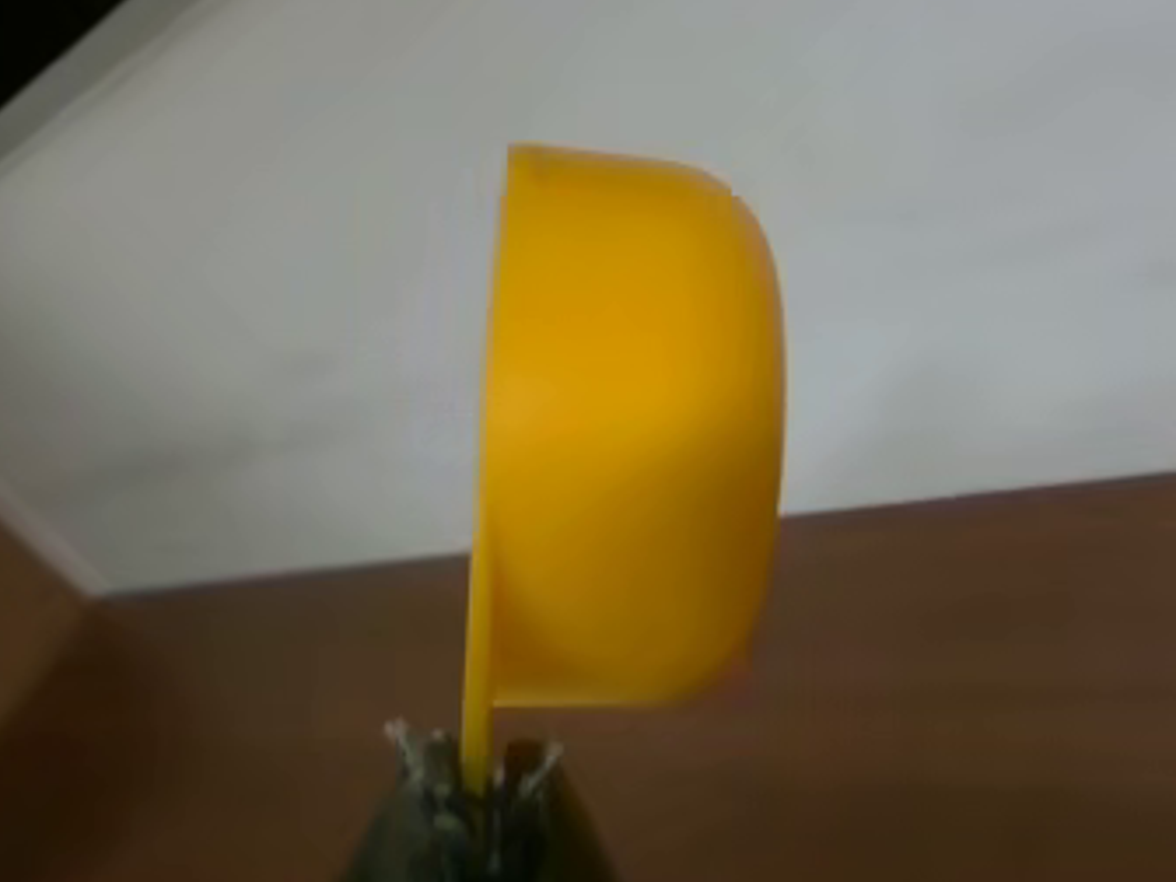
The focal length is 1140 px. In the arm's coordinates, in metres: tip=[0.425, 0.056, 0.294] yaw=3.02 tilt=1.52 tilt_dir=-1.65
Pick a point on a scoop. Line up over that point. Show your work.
Scoop: pixel (635, 372)
Going straight down, the gripper lands: below the image
Gap right in the image ≈ 0.027 m
Gap up in the image ≈ 0.016 m
Image right, in the arm's axes = (cos(yaw), sin(yaw)) = (cos(3.02), sin(3.02)) = (-0.993, 0.121)
Image up, in the arm's axes = (-sin(yaw), cos(yaw)) = (-0.121, -0.993)
Move = gap right × image right + gap up × image up = 0.027 × (-0.993, 0.121) + 0.016 × (-0.121, -0.993) = (-0.029, -0.013) m
New position = tip + move = (0.425, 0.056) + (-0.029, -0.013) = (0.396, 0.043) m
Distance to move = √((-0.029)² + (-0.013)²) = 0.032 m
Lined up to begin with (within 0.02 m)? 0.032 ≥ 0.02, so no
